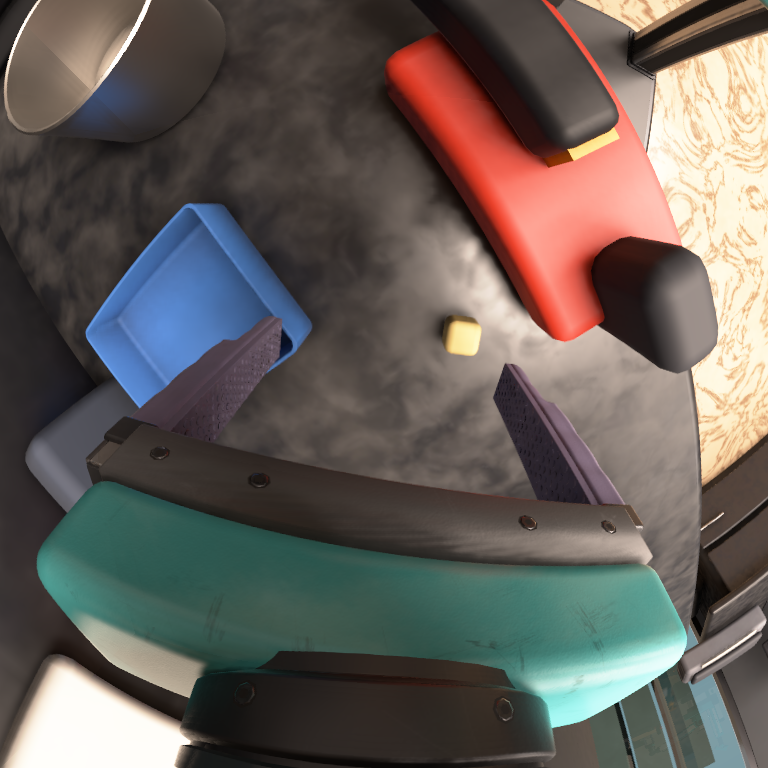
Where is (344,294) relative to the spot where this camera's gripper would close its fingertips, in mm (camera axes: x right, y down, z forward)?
(-34, -54, 67)

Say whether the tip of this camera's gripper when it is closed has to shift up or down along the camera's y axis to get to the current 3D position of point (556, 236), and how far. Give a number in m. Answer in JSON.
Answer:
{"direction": "up", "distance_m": 0.074}

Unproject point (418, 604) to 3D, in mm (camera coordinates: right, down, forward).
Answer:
(5, 35, 51)

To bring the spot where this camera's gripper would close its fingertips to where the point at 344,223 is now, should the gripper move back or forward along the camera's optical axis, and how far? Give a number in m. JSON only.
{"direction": "forward", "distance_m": 0.044}

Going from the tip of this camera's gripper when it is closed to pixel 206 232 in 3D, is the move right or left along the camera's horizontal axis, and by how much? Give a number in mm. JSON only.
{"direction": "left", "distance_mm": 145}

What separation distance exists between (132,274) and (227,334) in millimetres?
96

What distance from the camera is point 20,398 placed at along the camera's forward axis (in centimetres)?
22.5

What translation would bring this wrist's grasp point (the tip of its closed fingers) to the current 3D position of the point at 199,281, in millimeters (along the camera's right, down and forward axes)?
(-156, -70, 62)

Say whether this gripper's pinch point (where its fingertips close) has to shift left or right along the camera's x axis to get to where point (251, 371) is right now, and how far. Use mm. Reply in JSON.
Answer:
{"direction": "left", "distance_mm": 65}

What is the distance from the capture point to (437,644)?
0.04m

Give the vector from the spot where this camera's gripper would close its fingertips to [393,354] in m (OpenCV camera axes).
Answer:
(0.003, -0.009, 0.087)

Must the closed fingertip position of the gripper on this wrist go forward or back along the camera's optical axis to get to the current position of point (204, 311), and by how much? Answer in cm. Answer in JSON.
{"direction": "forward", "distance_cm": 7.3}

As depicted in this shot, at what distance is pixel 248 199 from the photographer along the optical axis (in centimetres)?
24.4

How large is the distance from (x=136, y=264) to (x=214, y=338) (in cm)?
9.5

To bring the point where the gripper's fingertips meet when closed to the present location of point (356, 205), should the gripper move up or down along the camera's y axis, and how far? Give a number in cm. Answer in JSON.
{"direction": "up", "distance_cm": 11.5}

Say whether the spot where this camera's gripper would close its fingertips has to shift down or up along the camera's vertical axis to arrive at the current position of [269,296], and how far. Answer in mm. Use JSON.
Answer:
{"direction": "up", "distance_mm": 45}

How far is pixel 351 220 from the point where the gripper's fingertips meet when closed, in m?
0.12

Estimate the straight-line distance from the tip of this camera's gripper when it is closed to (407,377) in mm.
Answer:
97

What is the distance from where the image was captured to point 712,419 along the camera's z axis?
4.437 feet

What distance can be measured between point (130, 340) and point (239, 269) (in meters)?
0.17
